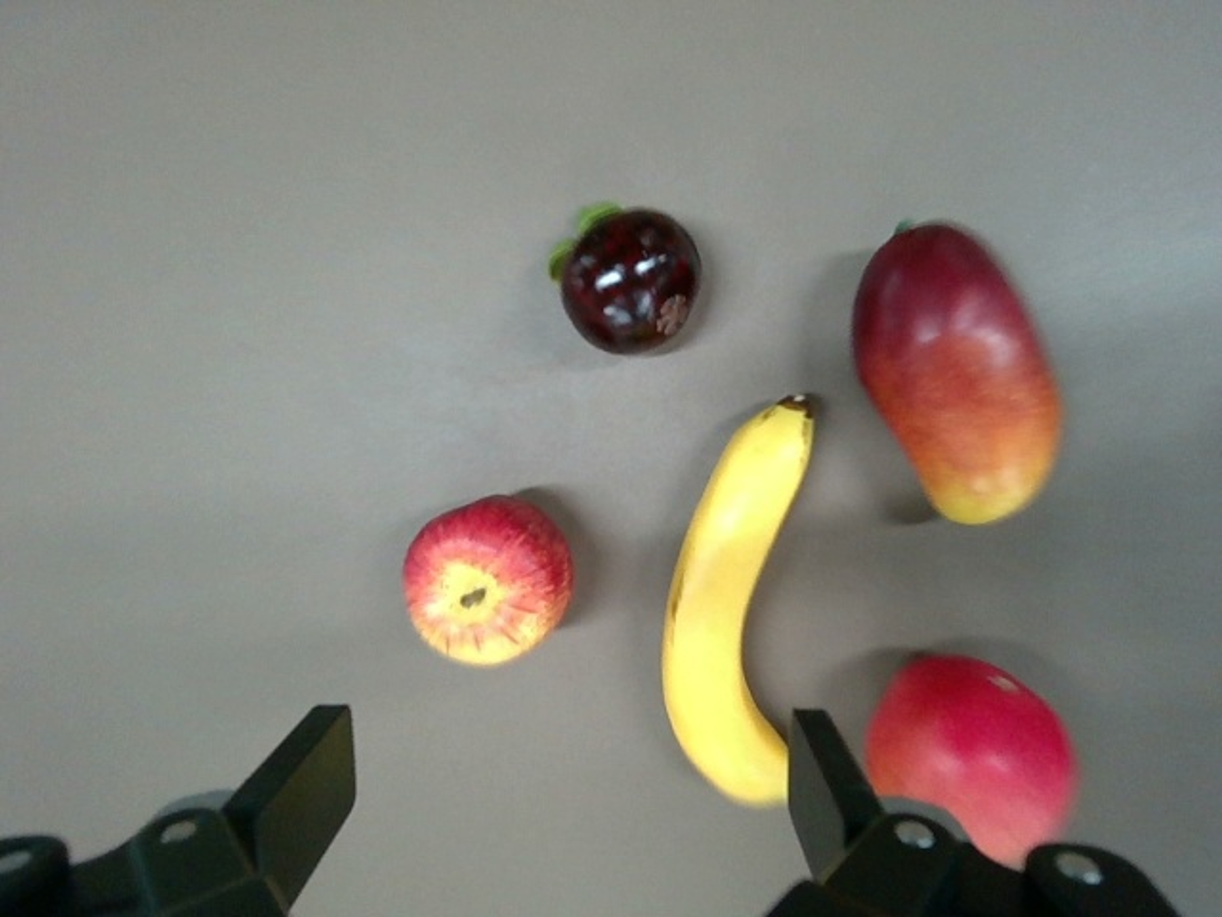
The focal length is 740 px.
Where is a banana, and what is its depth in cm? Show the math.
Pixel: (732, 744)
Edges: (718, 789), (747, 422)
Size in pixels = √((747 - 718)² + (789 - 422)²) = 368 px
True size ≈ 16.6 cm
Depth = focal length × true size / size in pixels = 740 × 16.6 / 368 = 33.4 cm
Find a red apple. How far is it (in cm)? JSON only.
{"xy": [961, 740], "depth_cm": 28.2}
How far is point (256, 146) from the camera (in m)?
0.365
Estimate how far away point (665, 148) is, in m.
0.335
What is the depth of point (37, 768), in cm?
42.6
